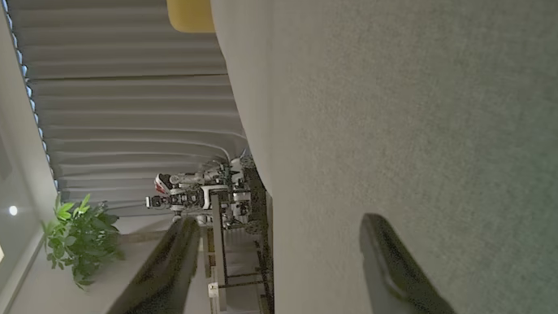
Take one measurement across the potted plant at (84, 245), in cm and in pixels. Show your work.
Real size ~ 75.4 cm
Endpoints: (79, 204), (89, 285)
Size in pixels = sqrt((89 - 79)**2 + (285 - 204)**2) = 82 px
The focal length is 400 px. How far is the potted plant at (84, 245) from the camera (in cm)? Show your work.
Distance from the camera = focal length * real size / size in pixels = 400 * 75.4 / 82 = 367.8 cm
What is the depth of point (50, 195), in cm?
426.7
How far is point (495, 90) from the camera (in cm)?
12.8
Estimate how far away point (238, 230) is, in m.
3.666
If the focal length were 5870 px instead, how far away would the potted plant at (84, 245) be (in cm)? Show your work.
Distance from the camera = focal length * real size / size in pixels = 5870 * 75.4 / 82 = 5397.5 cm
